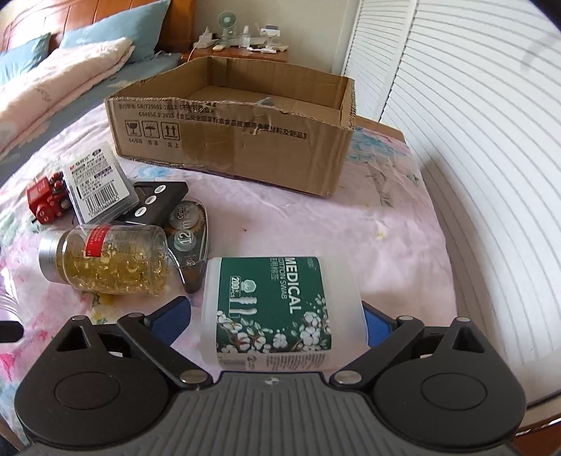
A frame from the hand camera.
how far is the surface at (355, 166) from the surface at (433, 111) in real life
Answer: approx. 13.1 inches
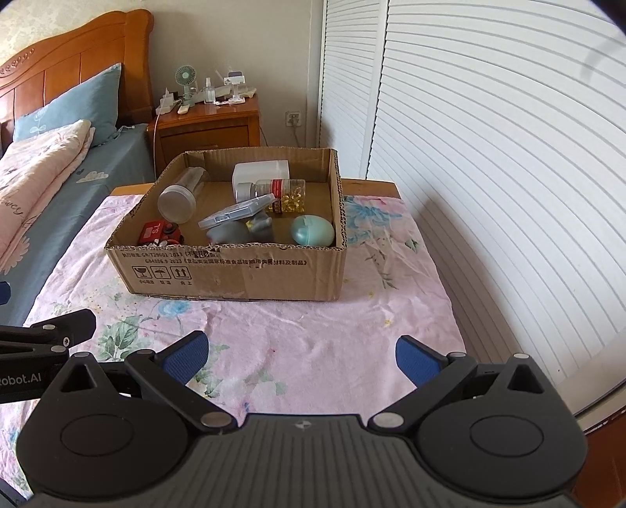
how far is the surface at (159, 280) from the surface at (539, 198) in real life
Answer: approx. 18.4 inches
